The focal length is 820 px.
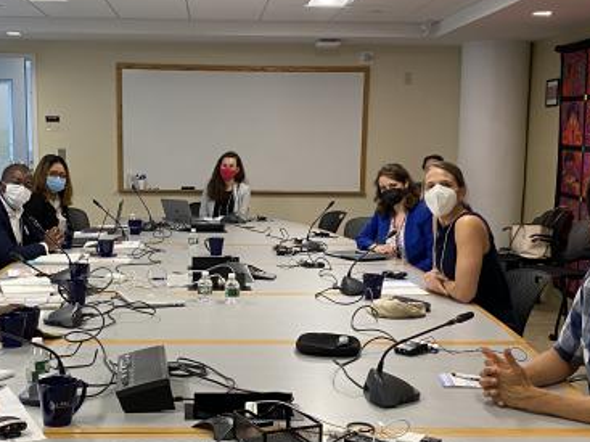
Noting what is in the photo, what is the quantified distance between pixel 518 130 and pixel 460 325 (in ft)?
18.8

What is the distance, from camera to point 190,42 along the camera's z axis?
839cm

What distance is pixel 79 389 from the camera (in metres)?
1.95

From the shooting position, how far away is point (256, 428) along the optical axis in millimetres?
1724

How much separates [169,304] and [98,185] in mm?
5541

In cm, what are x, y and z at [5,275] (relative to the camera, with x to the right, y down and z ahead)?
(-143, 27, 391)

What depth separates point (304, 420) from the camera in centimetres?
191

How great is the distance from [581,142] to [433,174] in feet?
13.1

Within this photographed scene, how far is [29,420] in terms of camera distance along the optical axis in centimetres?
184

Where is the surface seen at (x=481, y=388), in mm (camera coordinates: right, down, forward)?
(493, 446, 2203)

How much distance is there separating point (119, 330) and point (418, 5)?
4917mm

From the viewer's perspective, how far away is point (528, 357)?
2.62 meters

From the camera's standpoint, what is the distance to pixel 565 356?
237cm

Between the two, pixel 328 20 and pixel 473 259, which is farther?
pixel 328 20

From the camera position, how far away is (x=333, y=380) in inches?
90.0

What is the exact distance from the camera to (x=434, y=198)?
148 inches

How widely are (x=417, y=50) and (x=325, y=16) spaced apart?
1679mm

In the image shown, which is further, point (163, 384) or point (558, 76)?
point (558, 76)

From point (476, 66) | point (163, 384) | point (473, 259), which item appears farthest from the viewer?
point (476, 66)

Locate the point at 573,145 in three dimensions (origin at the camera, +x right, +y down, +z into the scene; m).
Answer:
(2.46, -0.67, 7.55)

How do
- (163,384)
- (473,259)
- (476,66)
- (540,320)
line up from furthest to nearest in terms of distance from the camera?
1. (476,66)
2. (540,320)
3. (473,259)
4. (163,384)

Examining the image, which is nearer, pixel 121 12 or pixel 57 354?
pixel 57 354

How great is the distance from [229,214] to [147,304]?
152 inches
